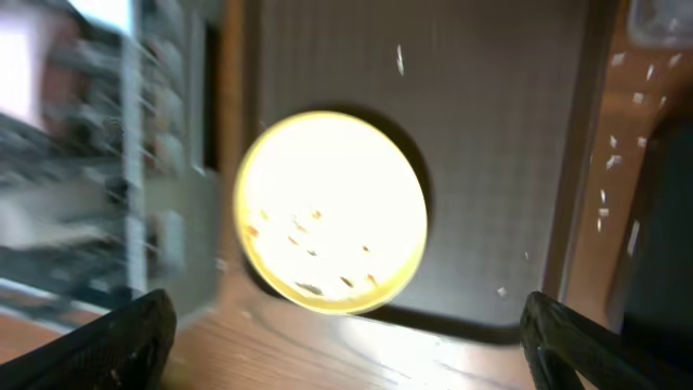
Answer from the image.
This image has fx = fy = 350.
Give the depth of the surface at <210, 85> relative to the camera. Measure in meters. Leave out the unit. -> 0.358
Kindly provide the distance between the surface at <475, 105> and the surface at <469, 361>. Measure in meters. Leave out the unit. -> 0.230
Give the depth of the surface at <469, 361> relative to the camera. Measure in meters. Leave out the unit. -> 0.323
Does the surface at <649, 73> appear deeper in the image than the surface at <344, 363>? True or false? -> false
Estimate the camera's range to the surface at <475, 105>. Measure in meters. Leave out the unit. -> 0.288
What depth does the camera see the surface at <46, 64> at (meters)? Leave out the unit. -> 0.300
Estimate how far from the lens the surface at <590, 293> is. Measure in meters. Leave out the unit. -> 0.282
